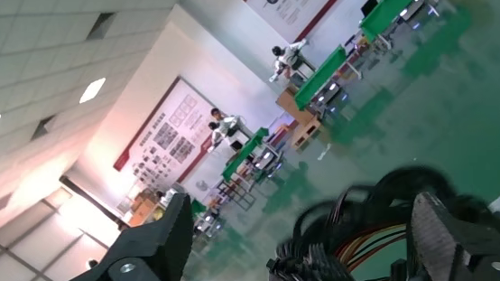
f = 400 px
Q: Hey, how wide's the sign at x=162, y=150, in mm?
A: 1007 millimetres
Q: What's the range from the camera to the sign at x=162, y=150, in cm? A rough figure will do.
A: 653 centimetres
